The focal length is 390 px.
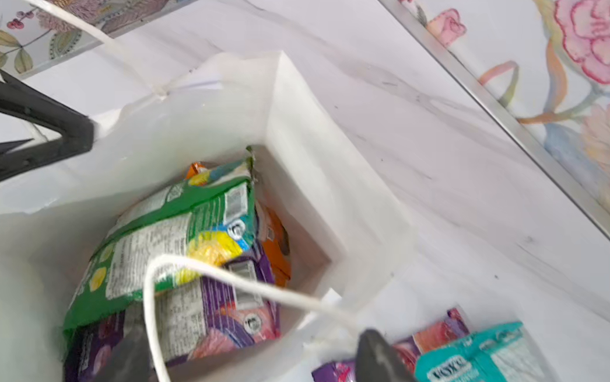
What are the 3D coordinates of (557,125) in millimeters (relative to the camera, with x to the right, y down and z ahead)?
(317, -84, 544)

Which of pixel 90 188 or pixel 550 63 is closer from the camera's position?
pixel 90 188

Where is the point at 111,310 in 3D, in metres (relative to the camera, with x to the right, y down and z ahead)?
(-0.124, 0.069, 0.246)

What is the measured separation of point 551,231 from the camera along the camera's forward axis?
0.51 m

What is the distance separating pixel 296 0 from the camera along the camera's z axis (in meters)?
0.58

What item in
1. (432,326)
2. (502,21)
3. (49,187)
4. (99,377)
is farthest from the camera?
(502,21)

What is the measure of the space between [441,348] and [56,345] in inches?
12.82

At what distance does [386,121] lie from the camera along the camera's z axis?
0.53 metres

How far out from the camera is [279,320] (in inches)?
10.10

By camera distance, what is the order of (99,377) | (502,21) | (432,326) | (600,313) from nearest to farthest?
(99,377) → (432,326) → (600,313) → (502,21)

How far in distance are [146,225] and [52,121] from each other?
11.6cm

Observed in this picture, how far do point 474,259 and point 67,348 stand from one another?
41.3 cm

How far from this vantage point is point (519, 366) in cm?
41.9

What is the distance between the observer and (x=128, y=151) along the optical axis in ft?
0.74

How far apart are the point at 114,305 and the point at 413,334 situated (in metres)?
0.31

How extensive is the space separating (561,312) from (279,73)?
1.386 ft

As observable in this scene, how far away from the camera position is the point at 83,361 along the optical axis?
249 mm

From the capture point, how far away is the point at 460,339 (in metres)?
0.41

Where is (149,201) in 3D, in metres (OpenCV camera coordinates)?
(-0.120, 0.007, 0.291)

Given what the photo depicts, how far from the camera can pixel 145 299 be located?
0.795ft

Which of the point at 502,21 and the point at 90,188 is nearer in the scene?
the point at 90,188

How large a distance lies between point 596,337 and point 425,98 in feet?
0.98

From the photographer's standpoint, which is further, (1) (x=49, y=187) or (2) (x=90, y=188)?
(2) (x=90, y=188)
